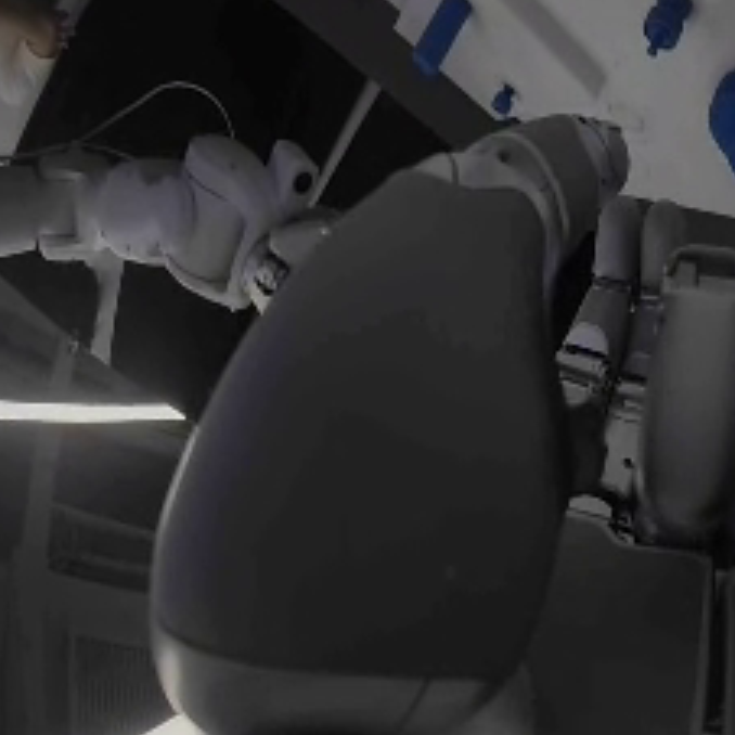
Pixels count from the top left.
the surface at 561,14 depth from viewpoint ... 0.166 m
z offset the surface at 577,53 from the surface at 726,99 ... 0.066 m
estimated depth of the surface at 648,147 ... 0.217 m
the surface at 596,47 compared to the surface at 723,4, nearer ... the surface at 723,4
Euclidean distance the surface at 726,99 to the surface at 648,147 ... 0.114 m
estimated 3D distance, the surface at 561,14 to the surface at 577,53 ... 0.022 m
